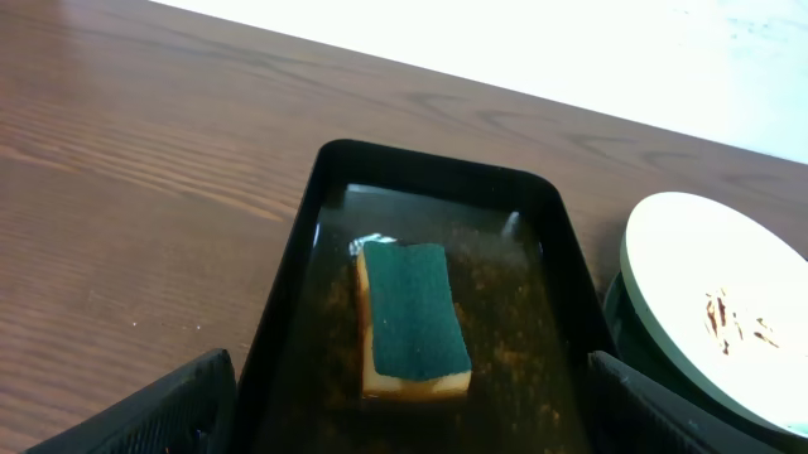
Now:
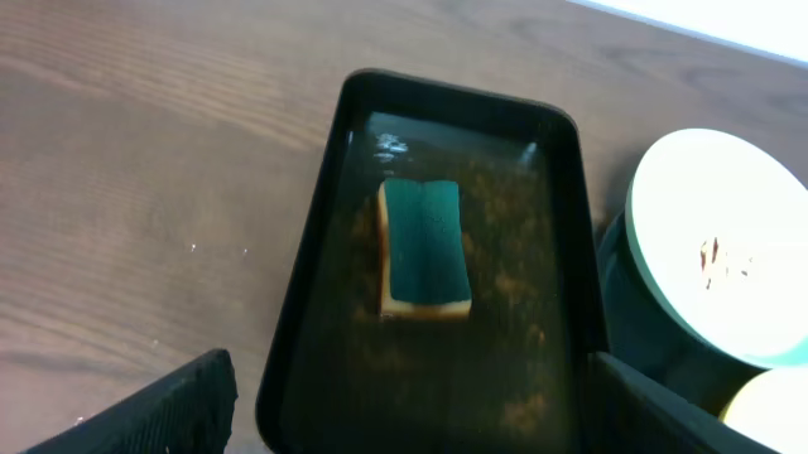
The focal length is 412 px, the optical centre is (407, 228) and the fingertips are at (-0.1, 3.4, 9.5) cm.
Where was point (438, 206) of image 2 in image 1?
[424, 267]
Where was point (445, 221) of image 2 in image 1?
[432, 282]
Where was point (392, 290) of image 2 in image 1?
[376, 364]
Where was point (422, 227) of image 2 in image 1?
[407, 290]
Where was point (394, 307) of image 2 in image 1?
[379, 385]
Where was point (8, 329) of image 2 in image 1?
out of view
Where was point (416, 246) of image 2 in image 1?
[401, 310]
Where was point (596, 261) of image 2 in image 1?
[603, 314]
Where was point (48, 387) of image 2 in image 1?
out of view
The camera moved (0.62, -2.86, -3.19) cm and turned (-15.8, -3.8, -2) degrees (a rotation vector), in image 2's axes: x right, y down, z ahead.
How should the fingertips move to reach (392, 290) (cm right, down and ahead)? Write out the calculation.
In image 1: (376, 364)
Lens distortion: small
Corrected for the turn = (376, 364) rotated by (15.8, 3.8, 2) degrees = (402, 245)
Disparity in y = 245 - 290 = -45 px
Pixels from centre = 245 - 228 = 17 px
Depth = (focal length * move down - pixels from centre * move ahead) / disparity = (412 * (-2.86) - 17 * (-3.19)) / (-45) = (-1178.32 - (-54.23)) / (-45) = -1124.09 / (-45) = 25.0 cm
Right of the camera = (x - centre x) * depth / focal length = (392 - 407) * 25.0 / 412 = -0.9 cm
Down from the camera = (y - centre y) * depth / focal length = (290 - 228) * 25.0 / 412 = 3.8 cm
Offset = (right, down, depth) - fingertips = (-0.9, 3.8, 25.0) - (-0.1, 3.4, 9.5) = (-0.8, 0.4, 15.5) cm
Between the fingers? no
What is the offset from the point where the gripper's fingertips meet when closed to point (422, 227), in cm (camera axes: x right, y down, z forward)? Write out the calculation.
In image 1: (407, 290)
Lens distortion: small
Corrected for the turn = (407, 290) rotated by (15.8, 3.8, 2) degrees = (434, 176)
Disparity in y = 176 - 227 = -51 px
Pixels from centre = 176 - 228 = -52 px
Depth = (focal length * move down - pixels from centre * move ahead) / disparity = (412 * (-2.86) - (-52) * (-3.19)) / (-51) = (-1178.32 - 165.88) / (-51) = -1344.2 / (-51) = 26.4 cm
Right of the camera = (x - centre x) * depth / focal length = (422 - 407) * 26.4 / 412 = 1.0 cm
Down from the camera = (y - centre y) * depth / focal length = (227 - 228) * 26.4 / 412 = -0.1 cm
Offset = (right, down, depth) - fingertips = (1.0, -0.1, 26.4) - (-0.1, 3.4, 9.5) = (1.1, -3.5, 16.9) cm
Between the fingers? no
